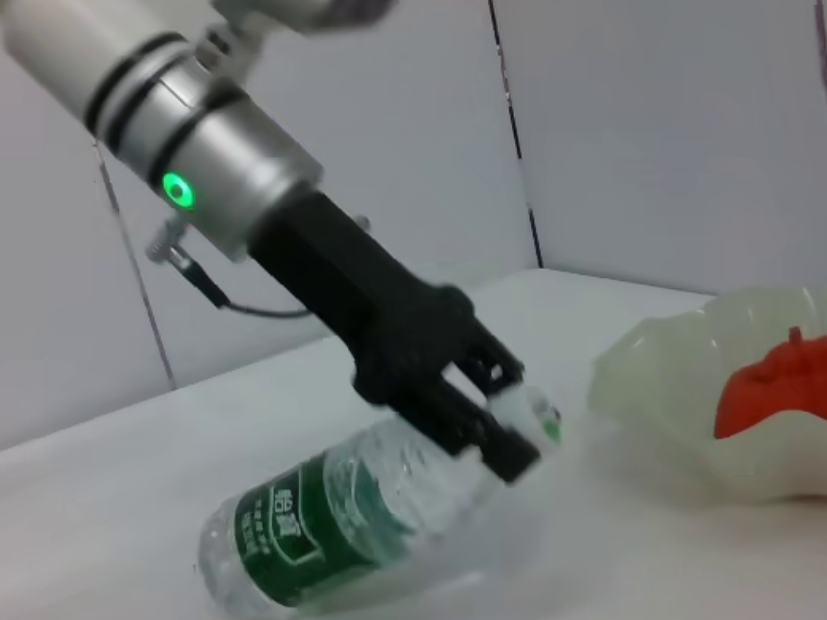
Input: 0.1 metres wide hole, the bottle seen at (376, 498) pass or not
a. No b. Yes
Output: b
